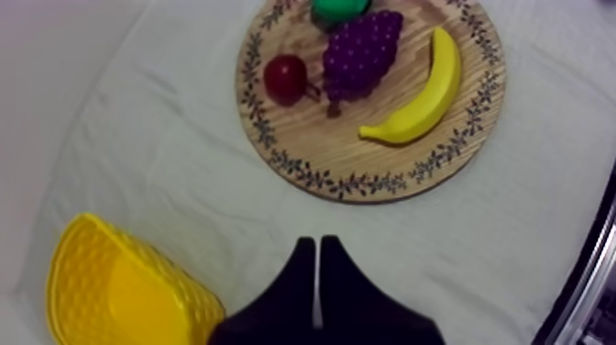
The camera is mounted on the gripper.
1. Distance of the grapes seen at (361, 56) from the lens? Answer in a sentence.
Along the camera's viewing axis, the grapes seen at (361, 56) are 35.1 cm out.
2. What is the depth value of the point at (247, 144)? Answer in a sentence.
The estimated depth of the point at (247, 144) from the camera is 42.8 cm.
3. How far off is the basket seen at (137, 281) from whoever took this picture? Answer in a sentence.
The camera depth at the basket seen at (137, 281) is 43.9 cm.
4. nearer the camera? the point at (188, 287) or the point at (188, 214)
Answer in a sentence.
Comparing the point at (188, 287) and the point at (188, 214), the smaller distance from the camera belongs to the point at (188, 287).
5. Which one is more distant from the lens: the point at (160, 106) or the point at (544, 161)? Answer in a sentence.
Between the point at (160, 106) and the point at (544, 161), the object deeper in the scene is the point at (160, 106).
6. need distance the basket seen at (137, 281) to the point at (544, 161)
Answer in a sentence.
Taking depth into account, the basket seen at (137, 281) and the point at (544, 161) are 53.8 cm apart.
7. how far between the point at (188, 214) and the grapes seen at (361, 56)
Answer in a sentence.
A string stretched from the point at (188, 214) to the grapes seen at (361, 56) would measure 28.5 cm.
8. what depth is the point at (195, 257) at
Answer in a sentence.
From the viewpoint of this photo, the point at (195, 257) is 42.6 cm away.
